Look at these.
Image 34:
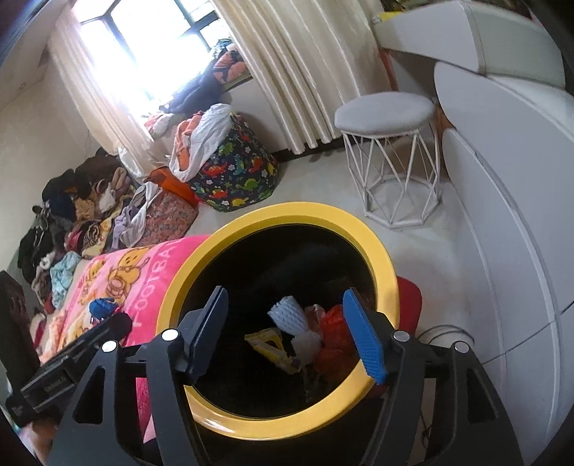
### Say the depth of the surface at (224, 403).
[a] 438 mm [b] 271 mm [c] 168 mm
c

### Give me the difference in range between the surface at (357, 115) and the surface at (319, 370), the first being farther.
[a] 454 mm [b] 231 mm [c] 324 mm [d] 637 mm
c

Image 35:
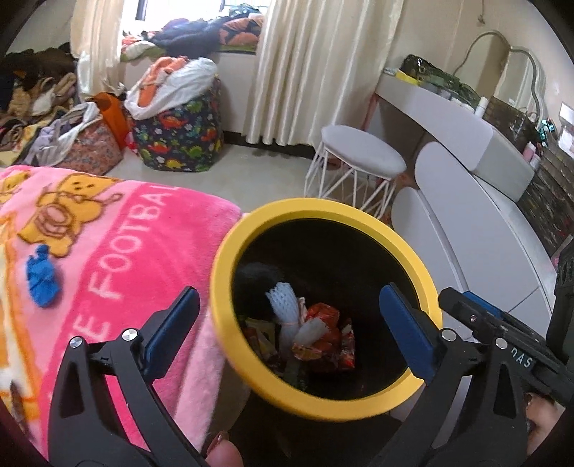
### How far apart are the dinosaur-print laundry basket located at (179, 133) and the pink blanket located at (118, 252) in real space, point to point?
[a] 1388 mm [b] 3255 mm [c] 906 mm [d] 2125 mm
c

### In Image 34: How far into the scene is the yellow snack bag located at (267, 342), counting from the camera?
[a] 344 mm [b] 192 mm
a

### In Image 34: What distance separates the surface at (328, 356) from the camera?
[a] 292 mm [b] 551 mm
a

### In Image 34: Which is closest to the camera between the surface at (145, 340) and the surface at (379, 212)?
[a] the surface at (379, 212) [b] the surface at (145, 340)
b

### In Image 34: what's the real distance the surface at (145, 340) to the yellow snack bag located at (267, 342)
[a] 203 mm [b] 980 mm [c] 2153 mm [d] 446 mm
a

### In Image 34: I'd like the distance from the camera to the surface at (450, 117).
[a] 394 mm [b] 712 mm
a

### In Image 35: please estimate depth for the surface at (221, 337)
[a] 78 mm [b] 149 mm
b

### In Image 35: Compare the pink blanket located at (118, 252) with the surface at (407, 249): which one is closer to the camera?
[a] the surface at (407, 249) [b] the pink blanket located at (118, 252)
b

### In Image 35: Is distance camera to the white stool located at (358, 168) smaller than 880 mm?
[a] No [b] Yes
b

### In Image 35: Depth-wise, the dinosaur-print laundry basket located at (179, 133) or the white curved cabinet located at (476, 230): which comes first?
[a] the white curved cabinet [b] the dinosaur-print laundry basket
a

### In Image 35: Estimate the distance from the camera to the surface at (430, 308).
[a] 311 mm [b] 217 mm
b

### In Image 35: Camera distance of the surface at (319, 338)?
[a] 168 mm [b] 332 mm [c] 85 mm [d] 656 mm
b

